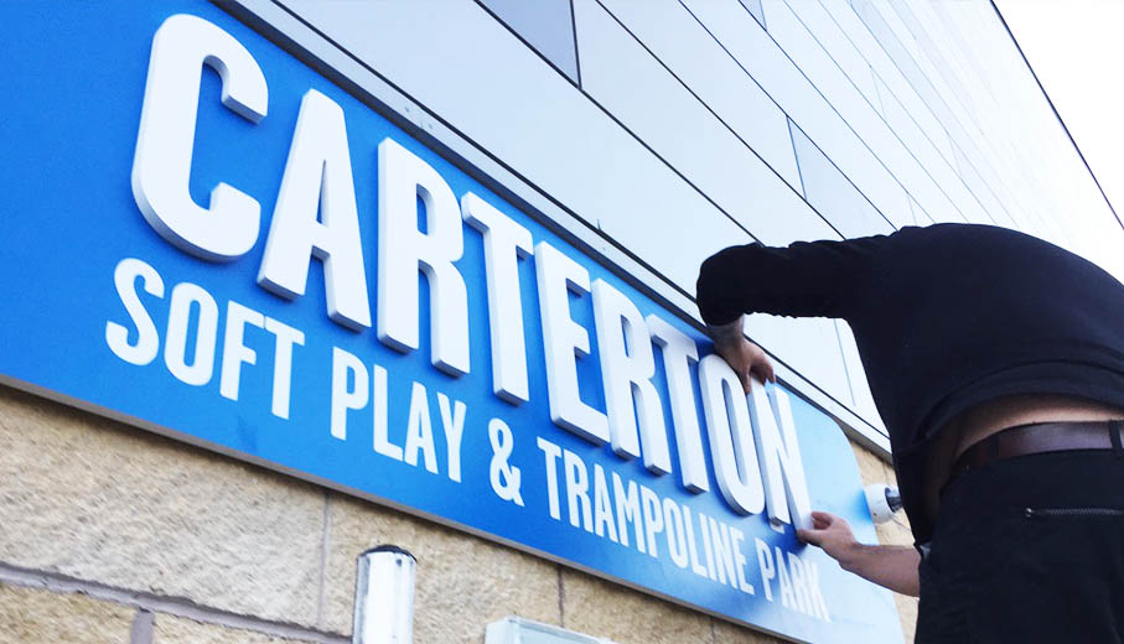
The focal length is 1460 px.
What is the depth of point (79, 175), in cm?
242.9
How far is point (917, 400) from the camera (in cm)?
269.0
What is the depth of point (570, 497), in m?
2.976
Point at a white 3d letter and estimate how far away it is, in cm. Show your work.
Pixel: (180, 138)
Opposite edges: (192, 16), (195, 254)
Size in pixels = sqrt((195 - 192)**2 + (254 - 16)**2) = 238 px
Actual size ~ 42.0 cm
Depth = focal length * actual size / size in pixels = 1460 * 42.0 / 238 = 257.6 cm
